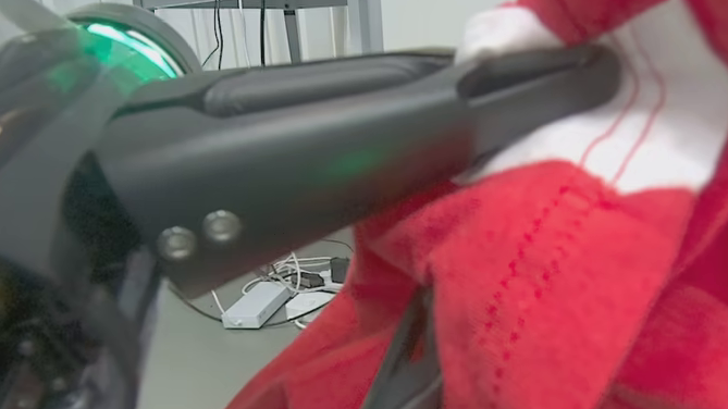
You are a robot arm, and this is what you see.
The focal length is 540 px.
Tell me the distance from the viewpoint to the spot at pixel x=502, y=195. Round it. Looks like 8 cm.
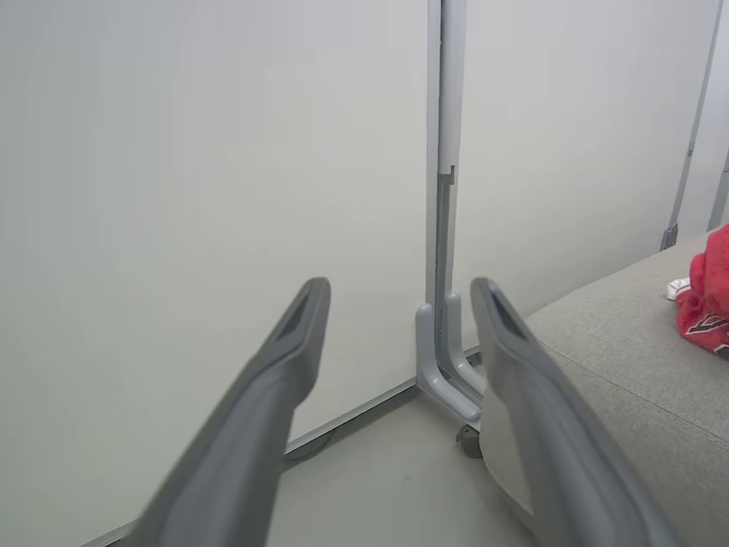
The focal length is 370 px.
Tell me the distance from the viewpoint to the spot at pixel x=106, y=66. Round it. Looks like 39 cm.
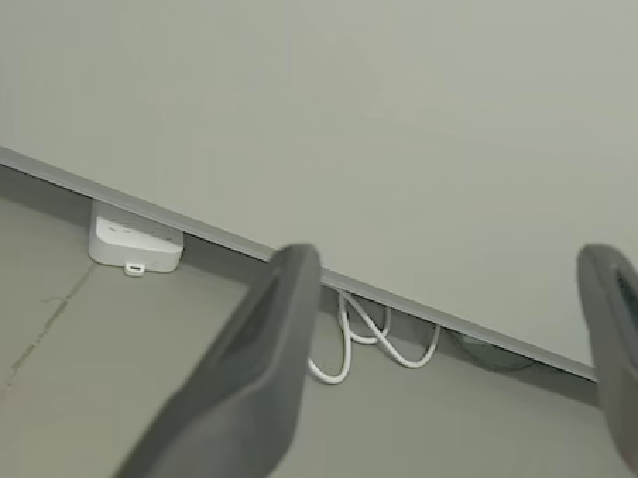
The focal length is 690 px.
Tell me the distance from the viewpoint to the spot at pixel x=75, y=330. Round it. Looks like 73 cm.
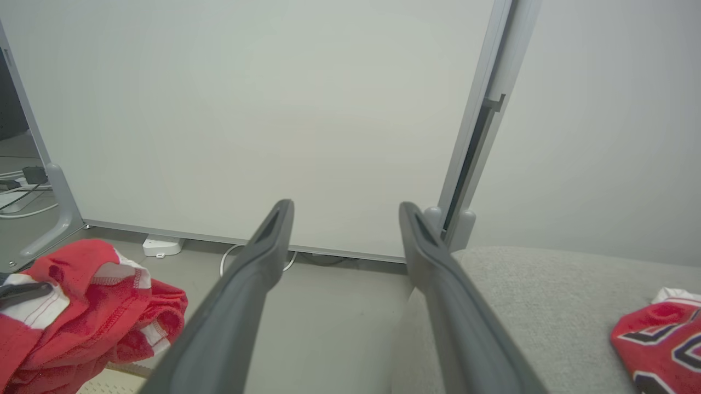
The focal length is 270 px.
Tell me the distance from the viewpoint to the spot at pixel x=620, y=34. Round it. Looks like 43 cm.
